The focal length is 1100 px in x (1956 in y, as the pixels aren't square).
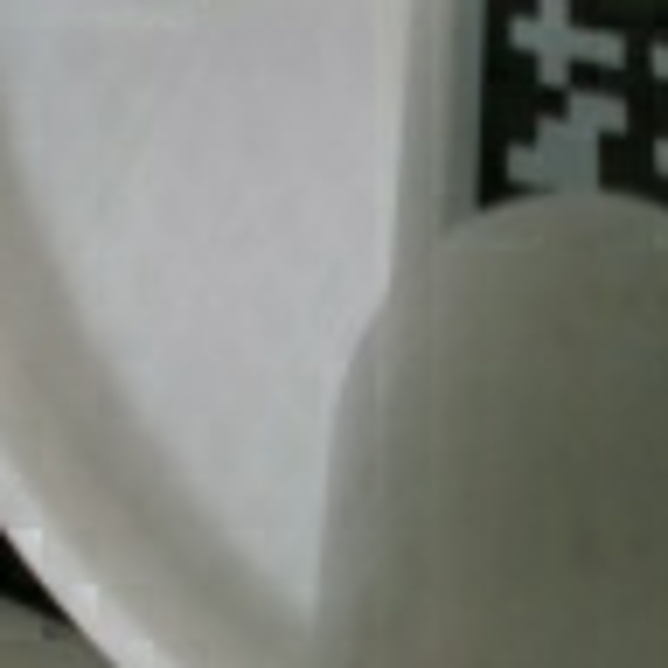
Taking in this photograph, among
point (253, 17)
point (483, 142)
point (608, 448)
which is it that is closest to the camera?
point (608, 448)

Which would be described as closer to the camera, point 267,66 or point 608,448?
point 608,448

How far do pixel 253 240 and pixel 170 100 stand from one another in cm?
1.7

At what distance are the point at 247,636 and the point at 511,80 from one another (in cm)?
10.2

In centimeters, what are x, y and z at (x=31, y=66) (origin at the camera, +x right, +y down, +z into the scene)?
(-4.2, -2.1, 16.7)

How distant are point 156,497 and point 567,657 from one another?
4.78 inches

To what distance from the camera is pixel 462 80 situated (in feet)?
0.332

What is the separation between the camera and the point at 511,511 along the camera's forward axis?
0.077 meters

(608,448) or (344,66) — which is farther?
(344,66)

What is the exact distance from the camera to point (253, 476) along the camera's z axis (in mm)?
186

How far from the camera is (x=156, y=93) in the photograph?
0.166 metres

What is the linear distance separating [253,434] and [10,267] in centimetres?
3.9

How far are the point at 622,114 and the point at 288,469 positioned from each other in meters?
0.095

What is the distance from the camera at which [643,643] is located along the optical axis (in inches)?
2.79

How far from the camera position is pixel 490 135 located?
0.323 feet

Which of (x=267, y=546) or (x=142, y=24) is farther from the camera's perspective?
(x=267, y=546)

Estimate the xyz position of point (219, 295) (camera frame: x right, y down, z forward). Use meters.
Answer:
(-0.018, -0.003, 0.176)

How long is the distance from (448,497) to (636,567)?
0.046 feet

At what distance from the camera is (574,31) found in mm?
104

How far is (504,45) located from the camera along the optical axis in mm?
103

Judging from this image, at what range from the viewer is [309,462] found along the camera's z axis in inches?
7.26

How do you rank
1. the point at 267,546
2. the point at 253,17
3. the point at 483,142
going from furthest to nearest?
1. the point at 267,546
2. the point at 253,17
3. the point at 483,142

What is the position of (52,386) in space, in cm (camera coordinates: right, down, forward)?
(-4.3, 0.5, 18.0)
